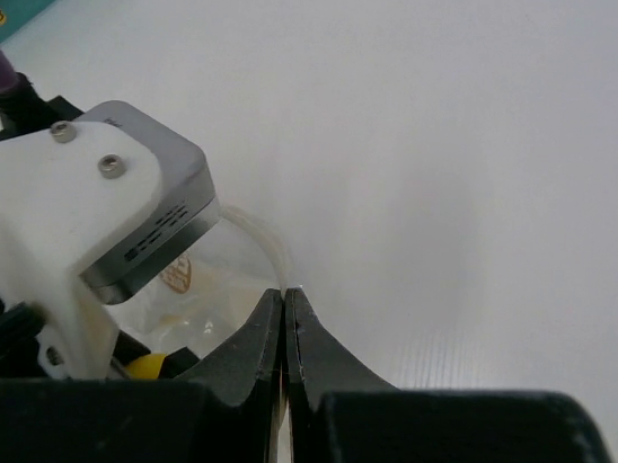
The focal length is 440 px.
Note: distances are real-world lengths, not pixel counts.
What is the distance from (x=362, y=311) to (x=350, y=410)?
290mm

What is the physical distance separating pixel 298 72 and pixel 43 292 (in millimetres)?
316

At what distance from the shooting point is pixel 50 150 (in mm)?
100

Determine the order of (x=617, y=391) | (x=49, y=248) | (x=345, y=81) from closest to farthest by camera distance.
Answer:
(x=49, y=248)
(x=617, y=391)
(x=345, y=81)

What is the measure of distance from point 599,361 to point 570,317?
3.4 centimetres

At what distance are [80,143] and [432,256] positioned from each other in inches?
10.66

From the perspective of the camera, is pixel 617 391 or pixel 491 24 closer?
pixel 617 391

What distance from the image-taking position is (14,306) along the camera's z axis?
0.393ft

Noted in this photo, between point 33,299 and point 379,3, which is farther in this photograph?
point 379,3

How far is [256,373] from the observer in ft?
0.257

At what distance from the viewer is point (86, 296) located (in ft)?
0.316

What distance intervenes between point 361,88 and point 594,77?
19.0cm

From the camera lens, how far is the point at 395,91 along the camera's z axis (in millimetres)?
366

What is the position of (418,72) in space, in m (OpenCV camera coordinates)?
(0.091, -0.132, 0.370)

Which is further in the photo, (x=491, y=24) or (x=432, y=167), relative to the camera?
(x=491, y=24)

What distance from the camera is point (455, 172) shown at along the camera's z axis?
345mm

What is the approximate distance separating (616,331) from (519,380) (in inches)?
3.07

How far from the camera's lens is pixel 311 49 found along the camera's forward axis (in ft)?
1.245

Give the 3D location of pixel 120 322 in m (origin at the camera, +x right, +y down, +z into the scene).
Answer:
(-0.138, 0.067, 0.316)

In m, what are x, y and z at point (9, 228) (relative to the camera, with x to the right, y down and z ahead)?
(-0.064, -0.001, 0.092)

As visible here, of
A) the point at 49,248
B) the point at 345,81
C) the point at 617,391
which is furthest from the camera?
the point at 345,81

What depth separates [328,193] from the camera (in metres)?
0.343

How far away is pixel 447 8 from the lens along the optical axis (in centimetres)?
38.8
